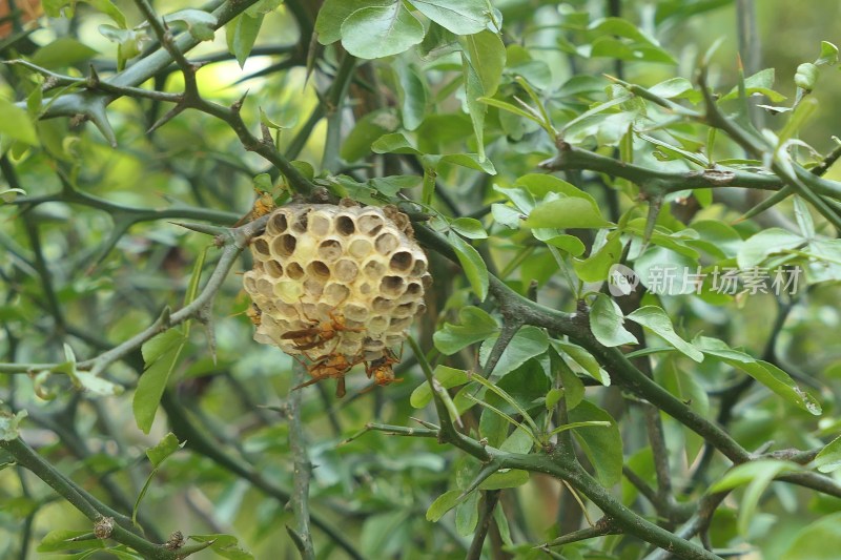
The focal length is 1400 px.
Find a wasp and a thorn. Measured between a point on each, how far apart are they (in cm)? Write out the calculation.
Wasp: at (319, 332), depth ≈ 38.3 cm
Thorn: at (202, 228), depth ≈ 36.5 cm
Offset across the image ≈ 4.0 cm
Depth offset = 38.3 - 36.5 = 1.8 cm
Total distance = sqrt(offset across the image^2 + depth offset^2) = sqrt(4.0^2 + 1.8^2) = 4.4 cm
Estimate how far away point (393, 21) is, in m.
0.369
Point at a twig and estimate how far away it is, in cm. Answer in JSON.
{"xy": [299, 468], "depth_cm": 44.7}
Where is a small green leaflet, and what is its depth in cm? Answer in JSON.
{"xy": [481, 77], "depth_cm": 38.4}
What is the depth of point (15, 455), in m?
0.370
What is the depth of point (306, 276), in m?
0.381
